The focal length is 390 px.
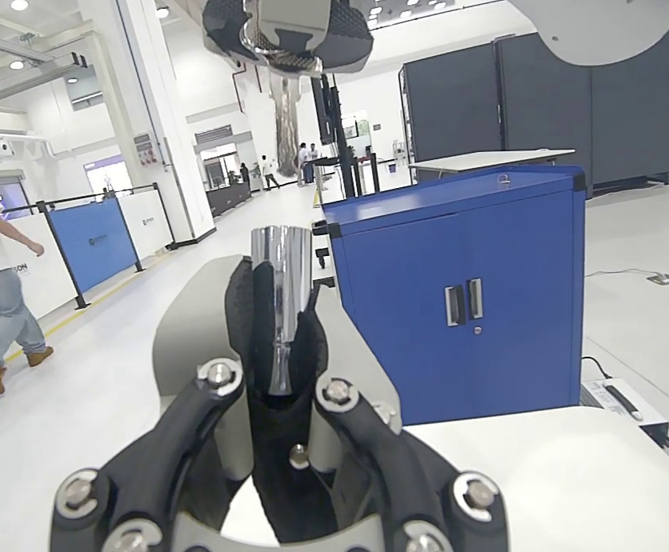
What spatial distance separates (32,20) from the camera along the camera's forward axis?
452.2 cm

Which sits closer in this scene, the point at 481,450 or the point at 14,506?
the point at 481,450

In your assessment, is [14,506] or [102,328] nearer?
[14,506]

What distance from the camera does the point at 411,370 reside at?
1097 mm

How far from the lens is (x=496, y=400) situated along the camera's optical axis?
115.6cm

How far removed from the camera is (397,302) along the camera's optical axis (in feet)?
3.38

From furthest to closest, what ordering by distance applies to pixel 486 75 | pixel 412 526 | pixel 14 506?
pixel 486 75 → pixel 14 506 → pixel 412 526

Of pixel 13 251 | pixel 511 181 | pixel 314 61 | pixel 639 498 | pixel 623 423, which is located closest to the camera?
pixel 314 61

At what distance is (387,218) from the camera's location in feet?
3.19

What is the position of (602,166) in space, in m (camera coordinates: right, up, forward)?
(2.560, 1.049, 3.941)

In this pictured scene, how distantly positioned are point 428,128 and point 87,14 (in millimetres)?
4379

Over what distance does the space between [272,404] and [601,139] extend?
4.70 m

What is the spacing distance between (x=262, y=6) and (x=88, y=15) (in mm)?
6104

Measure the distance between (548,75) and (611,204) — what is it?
4.366 ft

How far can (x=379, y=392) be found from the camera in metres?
0.09

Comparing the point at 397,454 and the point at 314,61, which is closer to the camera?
the point at 397,454

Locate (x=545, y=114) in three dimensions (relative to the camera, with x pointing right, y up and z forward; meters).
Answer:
(1.914, 1.467, 3.741)

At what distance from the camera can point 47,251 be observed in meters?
3.40

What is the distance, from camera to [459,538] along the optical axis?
2.64 inches

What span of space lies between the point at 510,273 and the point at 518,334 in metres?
0.18

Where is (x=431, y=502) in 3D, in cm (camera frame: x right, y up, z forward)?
(1.7, -4.0, 6.7)

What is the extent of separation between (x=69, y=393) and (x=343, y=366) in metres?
2.54

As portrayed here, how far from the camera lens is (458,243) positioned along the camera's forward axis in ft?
3.29
